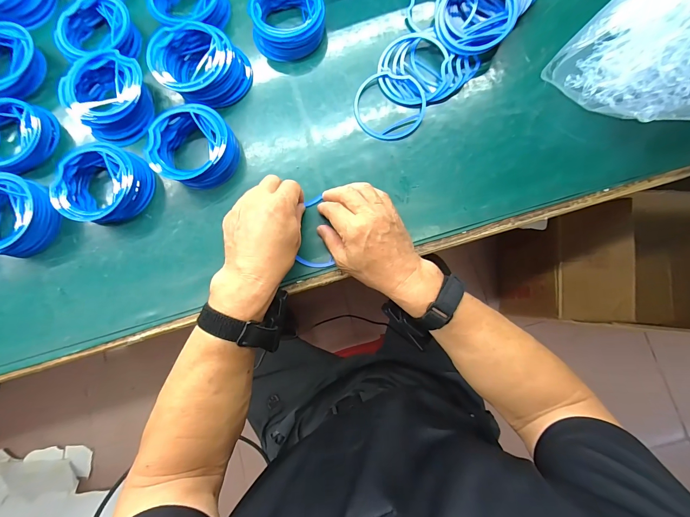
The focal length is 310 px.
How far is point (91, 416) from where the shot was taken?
3.433 ft

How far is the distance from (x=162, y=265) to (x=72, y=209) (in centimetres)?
12.8

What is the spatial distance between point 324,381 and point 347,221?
34.7 centimetres

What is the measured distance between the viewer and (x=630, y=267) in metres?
0.668

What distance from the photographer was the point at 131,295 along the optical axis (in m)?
0.383

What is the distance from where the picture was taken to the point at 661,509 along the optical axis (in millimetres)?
200

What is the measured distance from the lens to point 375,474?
9.54 inches

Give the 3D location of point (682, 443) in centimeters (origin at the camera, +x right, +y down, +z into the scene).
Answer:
(114.6, 62.7, 104.2)

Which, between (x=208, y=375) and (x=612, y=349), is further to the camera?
(x=612, y=349)

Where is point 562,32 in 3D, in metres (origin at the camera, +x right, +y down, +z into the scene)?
(0.290, -0.302, 0.411)

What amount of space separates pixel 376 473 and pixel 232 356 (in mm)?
162

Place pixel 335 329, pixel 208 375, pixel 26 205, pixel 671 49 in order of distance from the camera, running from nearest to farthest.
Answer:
pixel 208 375, pixel 671 49, pixel 26 205, pixel 335 329

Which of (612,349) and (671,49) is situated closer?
(671,49)

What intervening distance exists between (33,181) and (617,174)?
751 mm

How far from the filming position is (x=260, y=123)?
420mm

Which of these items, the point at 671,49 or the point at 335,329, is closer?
the point at 671,49

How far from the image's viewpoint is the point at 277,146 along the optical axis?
1.357 feet

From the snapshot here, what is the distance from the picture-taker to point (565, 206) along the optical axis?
1.265 ft

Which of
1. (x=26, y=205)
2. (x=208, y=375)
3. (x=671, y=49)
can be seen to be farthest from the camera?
(x=26, y=205)

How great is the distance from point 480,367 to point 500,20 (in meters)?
0.434

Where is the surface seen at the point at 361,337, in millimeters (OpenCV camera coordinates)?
(59, 287, 1121)

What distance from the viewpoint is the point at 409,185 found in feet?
1.306

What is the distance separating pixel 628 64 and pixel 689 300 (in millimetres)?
1191
